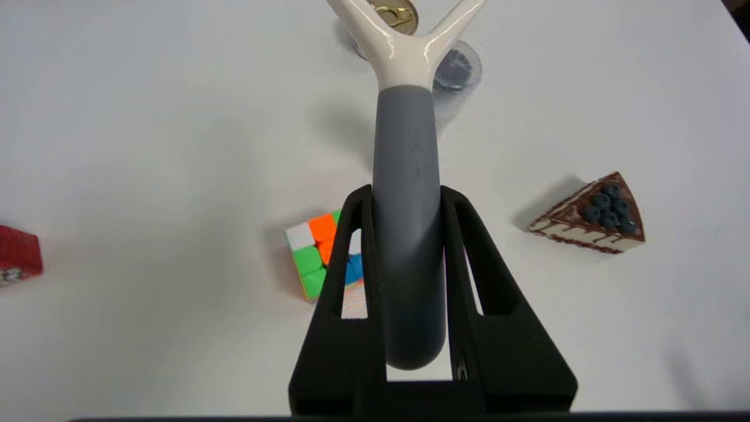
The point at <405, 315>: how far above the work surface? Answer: 22.2 cm
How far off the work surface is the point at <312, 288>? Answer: 5.6 cm
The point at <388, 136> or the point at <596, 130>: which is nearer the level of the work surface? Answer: The point at <596, 130>
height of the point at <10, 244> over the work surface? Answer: 3.4 cm
